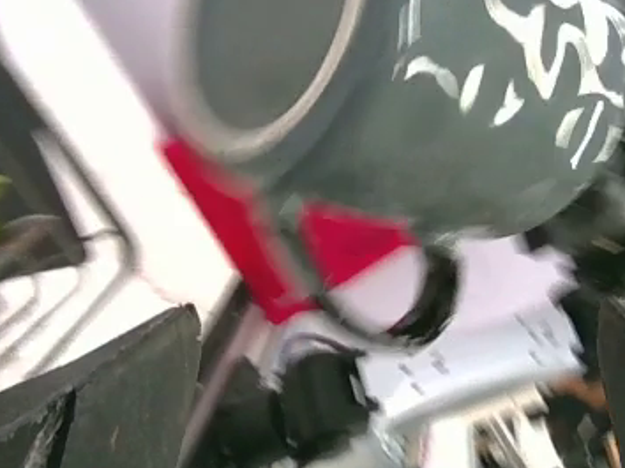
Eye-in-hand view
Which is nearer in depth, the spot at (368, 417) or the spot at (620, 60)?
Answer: the spot at (620, 60)
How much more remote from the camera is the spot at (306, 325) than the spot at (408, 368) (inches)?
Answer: 11.6 inches
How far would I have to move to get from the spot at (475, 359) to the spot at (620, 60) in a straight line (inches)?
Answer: 17.6 inches
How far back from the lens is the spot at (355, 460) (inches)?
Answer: 32.7 inches
